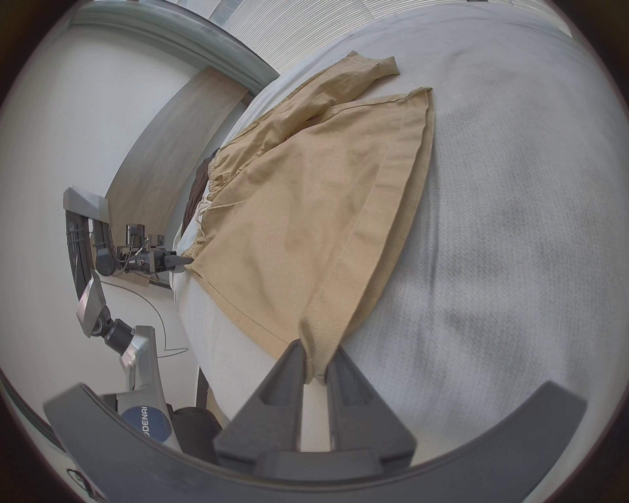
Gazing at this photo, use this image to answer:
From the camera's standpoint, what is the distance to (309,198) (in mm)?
142

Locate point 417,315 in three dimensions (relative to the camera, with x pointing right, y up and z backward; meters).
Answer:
(0.052, -0.032, -0.074)

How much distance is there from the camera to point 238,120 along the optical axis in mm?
873

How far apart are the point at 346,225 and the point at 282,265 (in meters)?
0.064

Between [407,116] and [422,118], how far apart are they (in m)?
0.015

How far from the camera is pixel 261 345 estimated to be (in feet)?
0.441

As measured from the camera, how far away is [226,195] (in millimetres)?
246

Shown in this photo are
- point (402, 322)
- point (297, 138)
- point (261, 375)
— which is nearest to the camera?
point (402, 322)

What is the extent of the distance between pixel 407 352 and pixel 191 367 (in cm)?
141.3

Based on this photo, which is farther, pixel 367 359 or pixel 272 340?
pixel 272 340

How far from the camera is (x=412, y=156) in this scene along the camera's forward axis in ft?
0.283

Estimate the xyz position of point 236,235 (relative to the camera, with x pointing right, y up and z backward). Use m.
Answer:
(-0.097, 0.021, -0.203)

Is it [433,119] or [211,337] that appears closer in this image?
[433,119]

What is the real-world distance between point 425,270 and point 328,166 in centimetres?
11.7

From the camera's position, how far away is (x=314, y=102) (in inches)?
6.44

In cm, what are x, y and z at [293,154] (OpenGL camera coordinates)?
(-2.3, 11.1, -17.6)

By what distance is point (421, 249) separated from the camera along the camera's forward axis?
0.274ft

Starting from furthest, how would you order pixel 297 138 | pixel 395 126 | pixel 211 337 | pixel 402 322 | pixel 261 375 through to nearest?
pixel 211 337 > pixel 297 138 > pixel 261 375 > pixel 395 126 > pixel 402 322

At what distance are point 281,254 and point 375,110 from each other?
0.164m

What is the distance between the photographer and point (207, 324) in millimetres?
233

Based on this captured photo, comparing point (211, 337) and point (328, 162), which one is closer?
point (328, 162)

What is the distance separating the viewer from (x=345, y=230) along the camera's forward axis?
114 mm

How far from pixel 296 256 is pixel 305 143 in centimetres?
12.8
